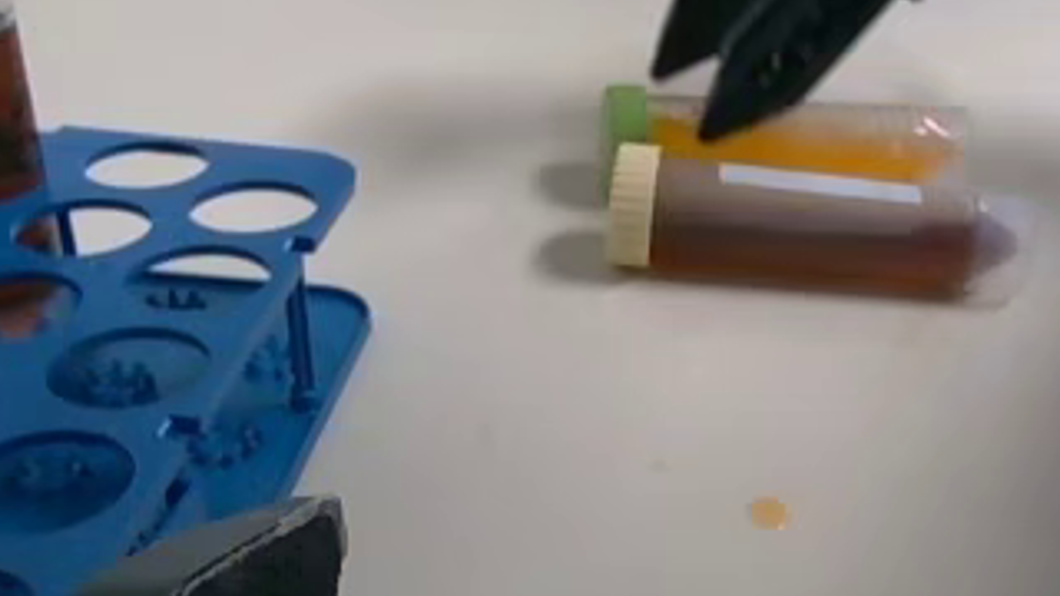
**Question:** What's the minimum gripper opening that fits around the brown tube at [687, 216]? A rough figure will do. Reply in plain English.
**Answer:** It's about 30 mm across.

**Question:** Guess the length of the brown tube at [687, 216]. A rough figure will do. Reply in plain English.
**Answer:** 119 mm end to end.

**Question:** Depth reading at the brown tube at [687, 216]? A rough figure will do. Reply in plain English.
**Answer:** 364 mm or so.

